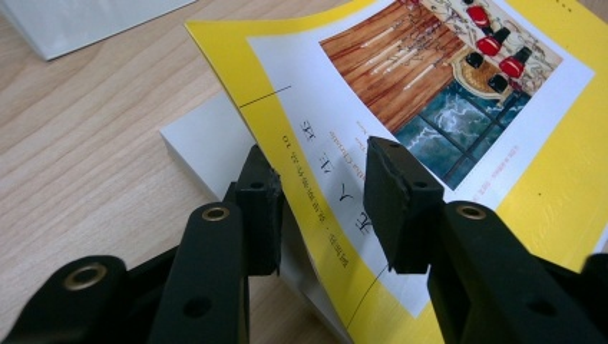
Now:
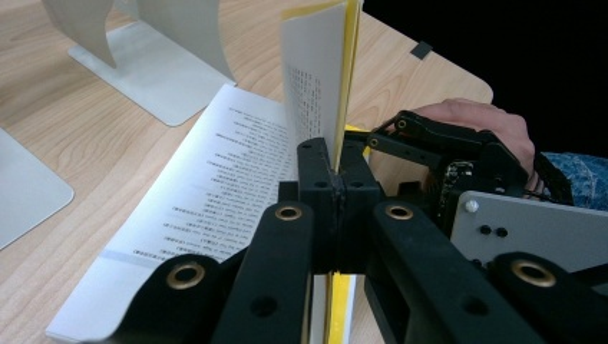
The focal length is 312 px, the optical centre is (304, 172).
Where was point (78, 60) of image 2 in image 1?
out of view
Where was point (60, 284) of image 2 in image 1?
[181, 87]
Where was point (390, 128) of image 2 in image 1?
moved
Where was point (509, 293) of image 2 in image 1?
on the gripper
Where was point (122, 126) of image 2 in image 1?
out of view
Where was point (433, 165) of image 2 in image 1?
moved
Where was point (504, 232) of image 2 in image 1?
out of view
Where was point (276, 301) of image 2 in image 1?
on the gripper
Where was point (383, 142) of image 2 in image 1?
moved
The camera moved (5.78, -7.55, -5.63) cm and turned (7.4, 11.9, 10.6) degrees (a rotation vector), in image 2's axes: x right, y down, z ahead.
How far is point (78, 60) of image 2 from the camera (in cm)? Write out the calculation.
In image 1: out of view, so can't triangulate
Depth by eye ≈ 28.2 cm
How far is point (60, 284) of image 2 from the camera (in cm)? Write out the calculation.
In image 1: (181, 87)
Lens distortion: small
Corrected for the turn = (181, 87) rotated by (-7.4, -11.9, -10.6) degrees = (91, 154)
Disparity in y = 154 − 284 = -130 px
Pixels from centre = 154 − 172 = -18 px
Depth = (focal length × move down − pixels from centre × move ahead) ÷ disparity = (312 × (-7.55) − (-18) × (-5.63)) ÷ (-130) = (-2355.6 − 101.34) ÷ (-130) = -2456.94 ÷ (-130) = 18.9 cm
